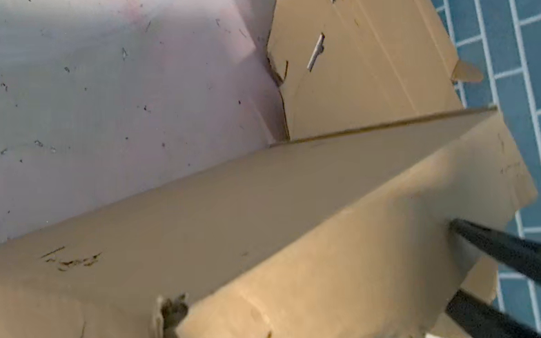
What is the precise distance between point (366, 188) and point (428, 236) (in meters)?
0.043

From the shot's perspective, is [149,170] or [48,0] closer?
[48,0]

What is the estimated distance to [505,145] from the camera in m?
0.307

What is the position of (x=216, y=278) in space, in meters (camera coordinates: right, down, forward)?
(-0.014, 0.024, 0.109)

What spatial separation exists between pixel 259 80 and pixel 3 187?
24.8 centimetres

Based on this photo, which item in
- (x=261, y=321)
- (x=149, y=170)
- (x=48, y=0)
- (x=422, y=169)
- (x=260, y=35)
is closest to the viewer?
(x=261, y=321)

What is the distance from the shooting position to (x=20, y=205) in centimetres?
22.2

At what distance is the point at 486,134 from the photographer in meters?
0.280

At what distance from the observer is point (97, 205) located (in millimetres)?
263

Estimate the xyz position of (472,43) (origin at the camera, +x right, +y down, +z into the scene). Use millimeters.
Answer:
(301, -187, 855)

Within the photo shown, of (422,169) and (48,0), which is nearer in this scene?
(422,169)

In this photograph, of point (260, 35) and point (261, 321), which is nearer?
point (261, 321)

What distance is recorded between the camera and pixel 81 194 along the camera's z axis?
0.835 feet

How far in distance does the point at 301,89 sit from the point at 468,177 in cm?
23.7

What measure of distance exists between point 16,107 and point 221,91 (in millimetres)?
176

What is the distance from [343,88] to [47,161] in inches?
14.18

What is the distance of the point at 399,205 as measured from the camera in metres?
0.185

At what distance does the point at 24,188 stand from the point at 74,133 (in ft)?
0.148

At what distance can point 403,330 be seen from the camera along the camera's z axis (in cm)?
17.3

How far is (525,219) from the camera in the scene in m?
0.818

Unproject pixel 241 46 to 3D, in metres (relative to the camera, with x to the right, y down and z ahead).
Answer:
(-0.029, -0.096, 0.402)

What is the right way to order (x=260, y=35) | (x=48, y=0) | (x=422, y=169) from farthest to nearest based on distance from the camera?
(x=260, y=35), (x=48, y=0), (x=422, y=169)

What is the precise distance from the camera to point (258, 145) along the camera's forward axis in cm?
40.3
